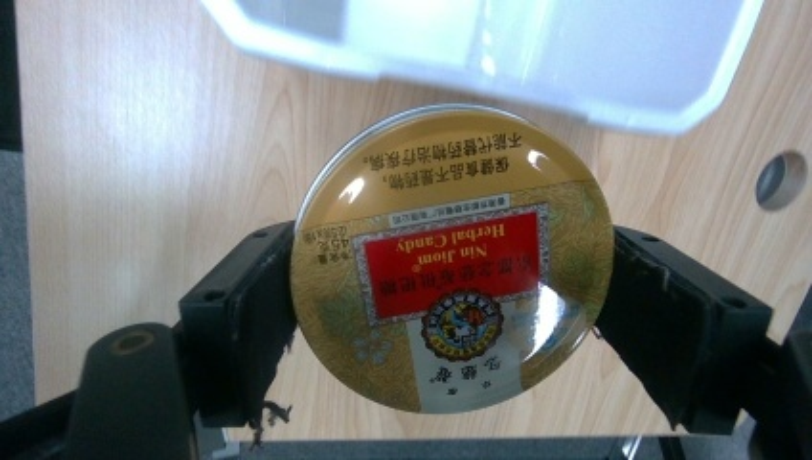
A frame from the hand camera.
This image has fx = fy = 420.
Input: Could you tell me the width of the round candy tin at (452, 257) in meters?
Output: around 0.065 metres
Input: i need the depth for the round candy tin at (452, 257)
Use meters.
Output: around 0.081 metres
